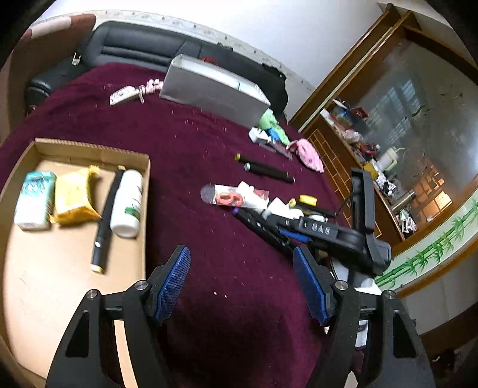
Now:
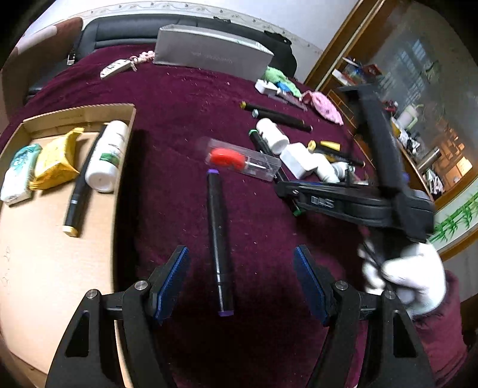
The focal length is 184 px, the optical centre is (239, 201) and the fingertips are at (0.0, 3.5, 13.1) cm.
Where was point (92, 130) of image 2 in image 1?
[106, 168]
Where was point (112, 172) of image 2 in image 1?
[136, 225]
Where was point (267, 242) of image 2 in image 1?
[256, 277]
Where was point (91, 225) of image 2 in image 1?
[115, 265]
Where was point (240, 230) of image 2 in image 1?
[235, 270]
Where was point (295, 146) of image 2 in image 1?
[278, 201]
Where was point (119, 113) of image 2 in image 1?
[135, 162]
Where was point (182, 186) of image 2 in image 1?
[189, 238]
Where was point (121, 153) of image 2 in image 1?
[141, 207]
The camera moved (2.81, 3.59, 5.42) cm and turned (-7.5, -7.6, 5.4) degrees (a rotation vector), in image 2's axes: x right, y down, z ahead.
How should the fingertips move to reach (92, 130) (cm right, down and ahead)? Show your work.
Same point in image 1: (106, 168)
Lens distortion: too large to triangulate
Depth by eye ≈ 16.7 cm
Right of the camera ≈ -19.1 cm
Down from the camera ≈ -9.3 cm
From the fingertips = (right, down, depth) - fingertips = (-19.1, -9.3, 16.7) - (0.0, 3.5, 13.1) = (-19.1, -12.8, 3.6) cm
Would closing now pinch that exact spot? no
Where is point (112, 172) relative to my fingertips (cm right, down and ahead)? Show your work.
Same point in image 1: (136, 225)
Lens distortion: too large to triangulate
Depth by eye ≈ 12.9 cm
Right of the camera ≈ -11.0 cm
Down from the camera ≈ -2.6 cm
From the fingertips = (right, down, depth) - fingertips = (-11.0, -2.6, 12.9) - (0.0, 3.5, 13.1) = (-11.0, -6.1, -0.2) cm
Would closing now pinch that exact spot? no
